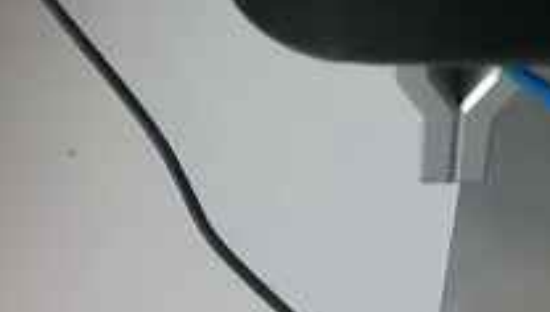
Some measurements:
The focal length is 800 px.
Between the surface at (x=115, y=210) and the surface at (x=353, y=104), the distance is 0.42 meters.
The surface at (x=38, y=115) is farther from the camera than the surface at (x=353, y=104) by 0.26 meters.
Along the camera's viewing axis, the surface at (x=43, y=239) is 1.38 meters out.
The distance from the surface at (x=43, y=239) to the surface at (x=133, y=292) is 0.22 meters.
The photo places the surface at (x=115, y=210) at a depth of 1.34 meters.
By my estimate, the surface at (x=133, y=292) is 1.25 meters from the camera.
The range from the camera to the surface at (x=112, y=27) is 1.58 meters.
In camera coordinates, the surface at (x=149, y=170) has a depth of 1.35 meters.
